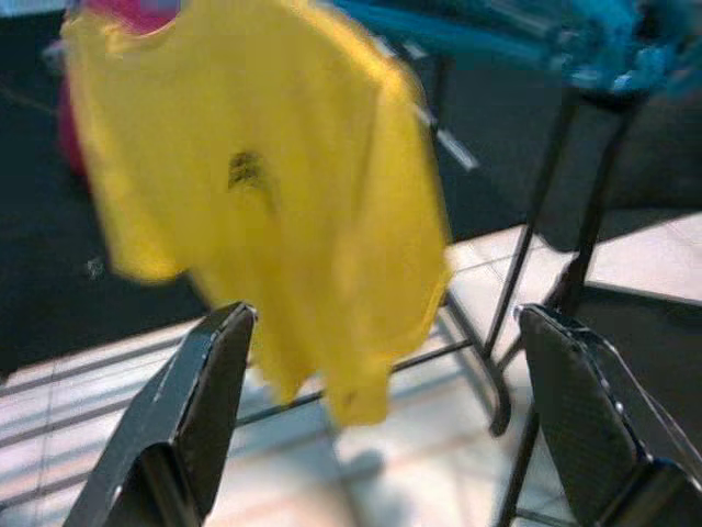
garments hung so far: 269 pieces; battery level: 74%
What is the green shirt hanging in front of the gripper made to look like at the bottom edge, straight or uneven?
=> Uneven, but the shirt is yellow, not green.
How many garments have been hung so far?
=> 269 pieces
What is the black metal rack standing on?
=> The rack is standing on a light tiled floor.
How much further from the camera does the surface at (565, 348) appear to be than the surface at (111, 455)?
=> 2.3 centimetres
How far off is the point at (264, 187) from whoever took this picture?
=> 41.7 centimetres
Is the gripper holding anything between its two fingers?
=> No, nothing is gripped.
